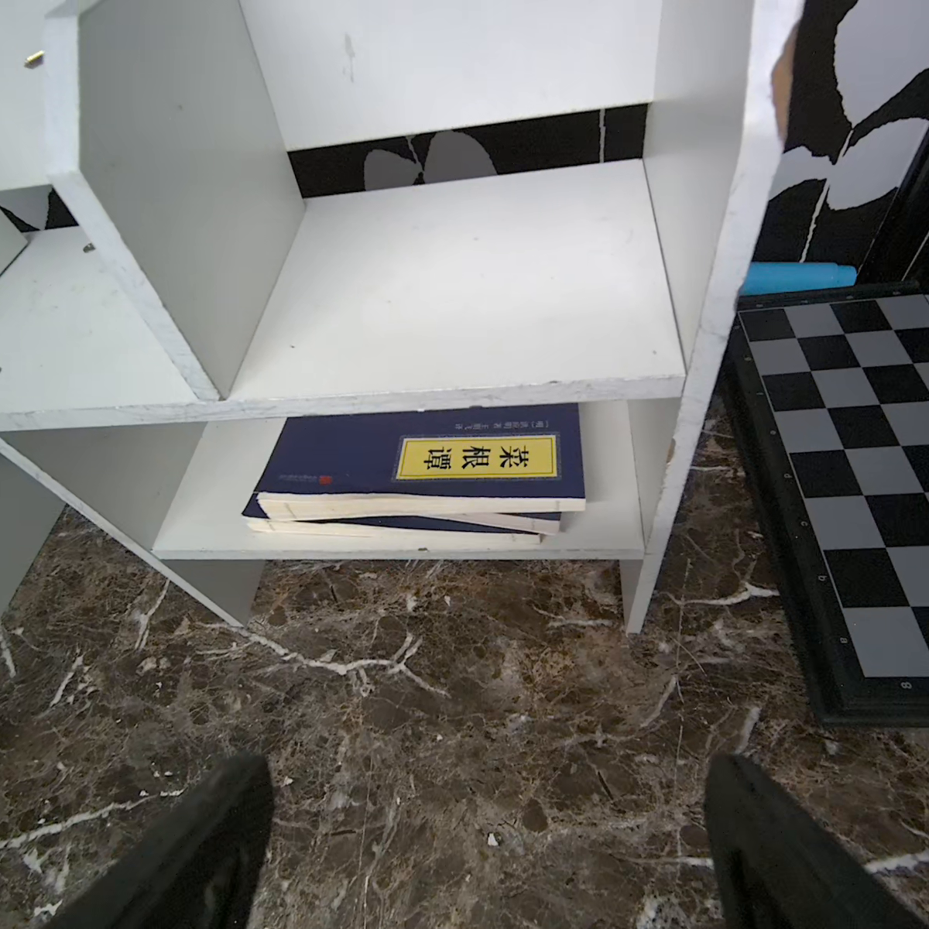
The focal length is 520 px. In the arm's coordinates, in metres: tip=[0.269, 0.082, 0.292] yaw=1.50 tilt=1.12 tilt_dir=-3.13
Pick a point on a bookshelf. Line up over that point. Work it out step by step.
Bookshelf: at (226, 304)
Where the gripper would land: (556, 863)
Gap right in the picture ≈ -0.111 m
Gap up in the picture ≈ 0.168 m
Picture right, in the arm's axes = (cos(yaw), sin(yaw)) = (cos(1.50), sin(1.50)) = (0.071, 0.997)
Picture up, in the arm's axes = (-sin(yaw), cos(yaw)) = (-0.997, 0.071)
Move = gap right × picture right + gap up × picture up = -0.111 × (0.071, 0.997) + 0.168 × (-0.997, 0.071) = (-0.175, -0.099) m
Goal = tip + move = (0.269, 0.082) + (-0.175, -0.099) = (0.094, -0.017) m
Length of the move = √((-0.175)² + (-0.099)²) = 0.201 m
Lined up already (within 0.02 m)? 0.201 ≥ 0.02, so no
